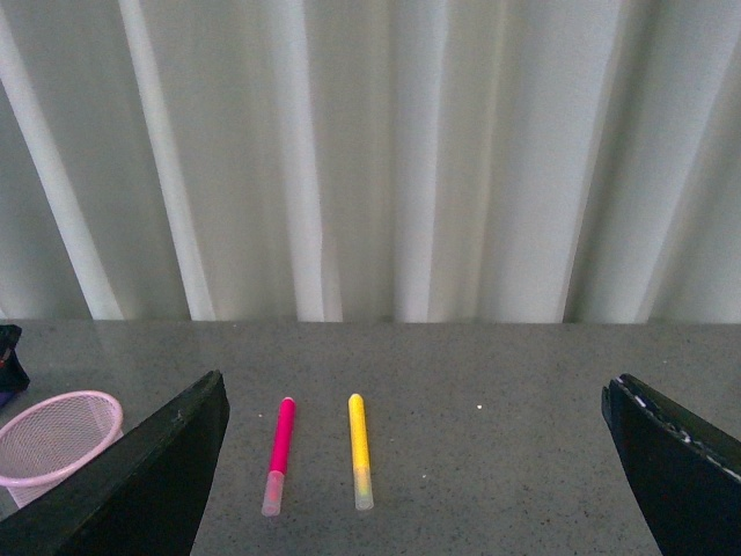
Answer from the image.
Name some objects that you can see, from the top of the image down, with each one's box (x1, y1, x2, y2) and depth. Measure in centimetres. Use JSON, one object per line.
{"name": "white curtain", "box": [0, 0, 741, 322], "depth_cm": 53.0}
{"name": "black plastic object", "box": [0, 324, 30, 407], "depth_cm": 53.8}
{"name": "pink mesh basket", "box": [0, 390, 123, 507], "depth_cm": 37.7}
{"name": "yellow marker", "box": [349, 394, 374, 510], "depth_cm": 41.1}
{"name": "pink marker", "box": [262, 397, 295, 517], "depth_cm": 40.0}

